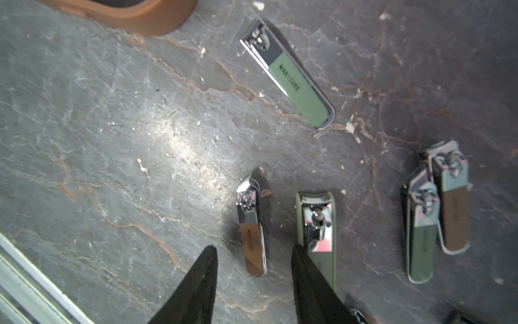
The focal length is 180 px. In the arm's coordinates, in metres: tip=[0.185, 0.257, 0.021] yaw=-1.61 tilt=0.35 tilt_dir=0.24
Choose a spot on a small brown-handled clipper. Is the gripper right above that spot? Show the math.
Small brown-handled clipper: pixel (448, 166)
Spot straight below the gripper: (257, 253)
Error right in the image ≈ 0.087 m
Error up in the image ≈ 0.048 m
Image right, in the arm's axes = (cos(yaw), sin(yaw)) = (cos(-1.61), sin(-1.61)) = (-0.039, -0.999)
Image up, in the arm's axes = (-sin(yaw), cos(yaw)) = (0.999, -0.039)
Move = error right × image right + error up × image up = 0.087 × (-0.039, -0.999) + 0.048 × (0.999, -0.039) = (0.045, -0.089) m
Target = tip + move = (0.185, 0.257) + (0.045, -0.089) = (0.230, 0.168) m
Distance to move = √(0.045² + (-0.089)²) = 0.100 m
Lined up (within 0.02 m)? 0.100 ≥ 0.02, so no
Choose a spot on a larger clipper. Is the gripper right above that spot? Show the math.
Larger clipper: pixel (315, 209)
Spot straight below the gripper: (257, 253)
Error right in the image ≈ 0.030 m
Error up in the image ≈ 0.027 m
Image right, in the arm's axes = (cos(yaw), sin(yaw)) = (cos(-1.61), sin(-1.61)) = (-0.039, -0.999)
Image up, in the arm's axes = (-sin(yaw), cos(yaw)) = (0.999, -0.039)
Move = error right × image right + error up × image up = 0.030 × (-0.039, -0.999) + 0.027 × (0.999, -0.039) = (0.026, -0.031) m
Target = tip + move = (0.185, 0.257) + (0.026, -0.031) = (0.211, 0.226) m
Distance to move = √(0.026² + (-0.031)²) = 0.040 m
Lined up (within 0.02 m)? 0.040 ≥ 0.02, so no
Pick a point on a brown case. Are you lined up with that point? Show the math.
Brown case: pixel (146, 17)
Spot straight below the gripper: (257, 253)
Error right in the image ≈ -0.047 m
Error up in the image ≈ 0.108 m
Image right, in the arm's axes = (cos(yaw), sin(yaw)) = (cos(-1.61), sin(-1.61)) = (-0.039, -0.999)
Image up, in the arm's axes = (-sin(yaw), cos(yaw)) = (0.999, -0.039)
Move = error right × image right + error up × image up = -0.047 × (-0.039, -0.999) + 0.108 × (0.999, -0.039) = (0.110, 0.043) m
Target = tip + move = (0.185, 0.257) + (0.110, 0.043) = (0.295, 0.300) m
Distance to move = √(0.110² + 0.043²) = 0.118 m
Lined up (within 0.02 m)? 0.118 ≥ 0.02, so no
